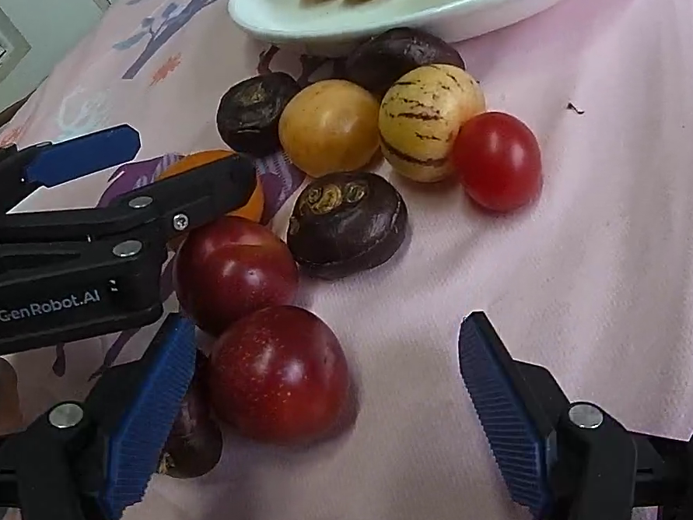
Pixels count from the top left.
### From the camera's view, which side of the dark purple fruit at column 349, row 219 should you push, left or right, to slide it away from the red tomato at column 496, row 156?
Right

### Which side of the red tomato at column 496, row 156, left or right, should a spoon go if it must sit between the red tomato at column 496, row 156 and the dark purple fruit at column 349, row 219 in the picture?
Left

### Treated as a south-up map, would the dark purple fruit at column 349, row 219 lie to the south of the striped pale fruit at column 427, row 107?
No

